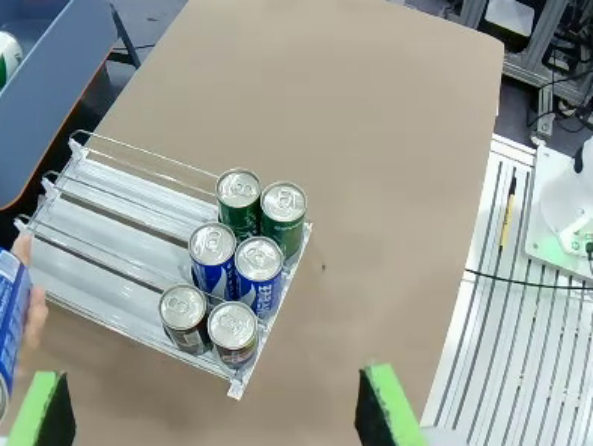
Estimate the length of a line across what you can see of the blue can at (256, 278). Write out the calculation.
True size ≈ 4.6 cm
Opposite edges: (237, 278), (280, 278)
Size in the image = 280 − 237 = 43 px
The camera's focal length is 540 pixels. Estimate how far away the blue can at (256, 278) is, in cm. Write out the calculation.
Depth = focal length × true size ÷ size in the image = 540 × 4.6 ÷ 43 = 57.8 cm
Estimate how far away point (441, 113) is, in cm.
82.1
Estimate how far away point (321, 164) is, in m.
0.79
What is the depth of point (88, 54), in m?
0.57
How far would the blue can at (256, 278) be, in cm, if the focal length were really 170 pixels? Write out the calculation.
Depth = focal length × true size ÷ size in the image = 170 × 4.6 ÷ 43 = 18.2 cm
